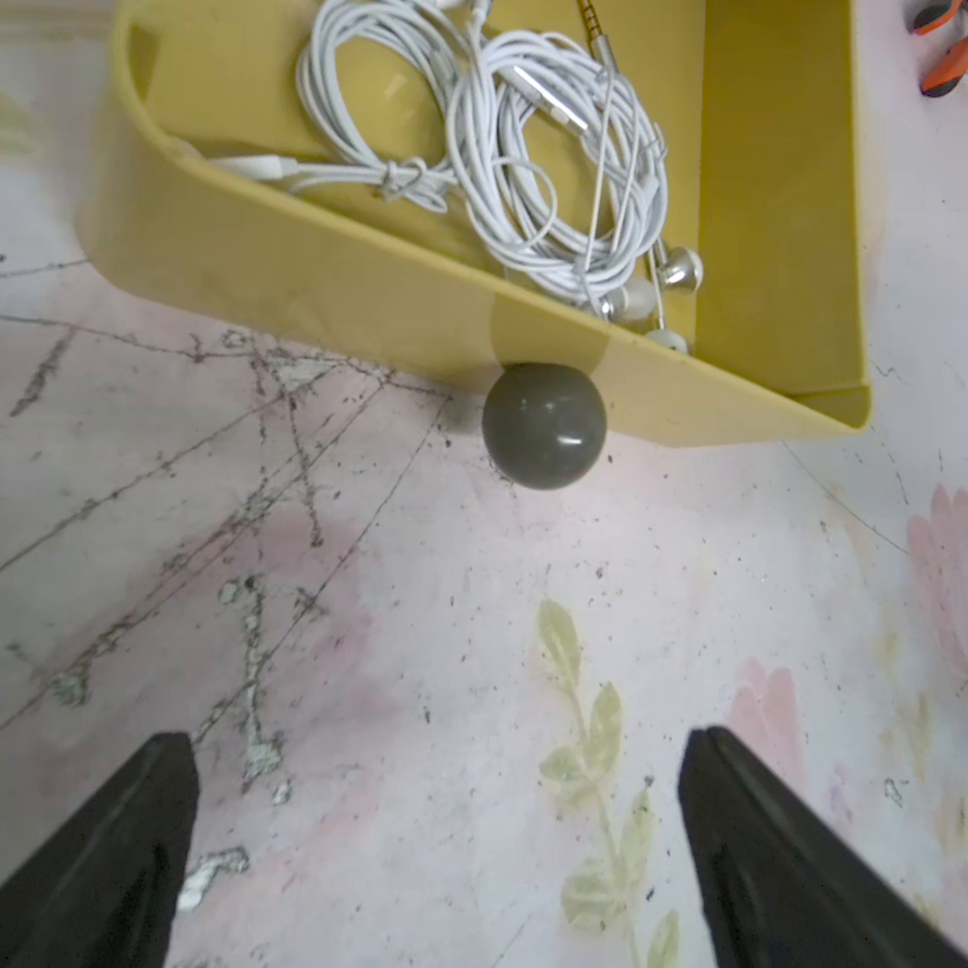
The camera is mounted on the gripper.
Q1. How far does the hand have to reach forward to get level with the white earphones seen at [524, 134]? Round it.
A1. Estimated 15 cm.

Q2. Up or down relative to the camera picture to get the arm pointing at the grey ball knob seen at [542, 423]?
A2. Up, in its own frame.

Q3. How much reach is still needed along the approach axis to get level with the grey ball knob seen at [542, 423]? Round it.
A3. Roughly 6 cm.

Q4. For a straight-on approach to the white earphones seen at [524, 134], what lateral and vertical repositioning does the gripper need first? Round it.
A4. 3 cm to the right and 7 cm up in the gripper's frame.

Q5. how far left or right do the fingers have to go to be in line with the grey ball knob seen at [542, 423]
Round it.
A5. Probably 2 cm to the right.

